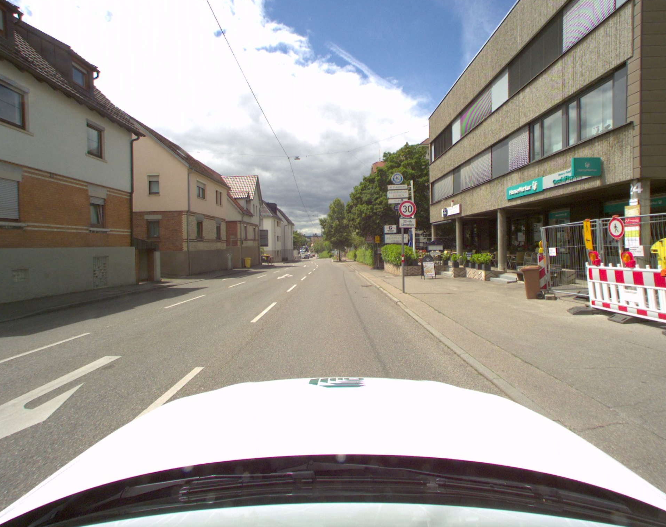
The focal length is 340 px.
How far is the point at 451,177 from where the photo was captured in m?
21.4

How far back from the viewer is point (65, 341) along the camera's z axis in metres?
6.10

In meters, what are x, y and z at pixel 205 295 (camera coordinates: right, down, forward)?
(-4.73, 1.17, 12.58)

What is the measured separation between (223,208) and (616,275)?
2898 centimetres

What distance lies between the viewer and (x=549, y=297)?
9271 mm

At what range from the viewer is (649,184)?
827 cm

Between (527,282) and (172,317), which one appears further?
(527,282)

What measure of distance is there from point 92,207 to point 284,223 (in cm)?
6088

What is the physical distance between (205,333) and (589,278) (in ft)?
27.4

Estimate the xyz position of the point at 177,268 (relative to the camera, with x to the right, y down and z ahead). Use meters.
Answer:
(-10.67, 0.28, 23.24)

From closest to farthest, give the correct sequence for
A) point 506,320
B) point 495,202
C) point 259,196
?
point 506,320 < point 495,202 < point 259,196

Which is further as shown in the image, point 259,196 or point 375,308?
point 259,196

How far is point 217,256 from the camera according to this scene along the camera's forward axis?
95.1ft

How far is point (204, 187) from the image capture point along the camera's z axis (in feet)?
86.4

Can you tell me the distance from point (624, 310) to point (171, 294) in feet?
46.7

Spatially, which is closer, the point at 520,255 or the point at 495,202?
the point at 495,202

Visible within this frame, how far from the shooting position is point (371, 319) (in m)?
7.86

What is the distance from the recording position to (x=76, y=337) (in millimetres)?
6514

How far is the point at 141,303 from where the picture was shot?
1123cm

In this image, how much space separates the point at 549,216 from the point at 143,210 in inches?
953

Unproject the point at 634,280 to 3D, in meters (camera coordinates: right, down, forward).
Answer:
(5.68, 0.30, 6.40)

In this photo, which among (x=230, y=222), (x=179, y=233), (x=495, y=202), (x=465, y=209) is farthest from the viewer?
(x=230, y=222)

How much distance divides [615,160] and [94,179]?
18.3 metres
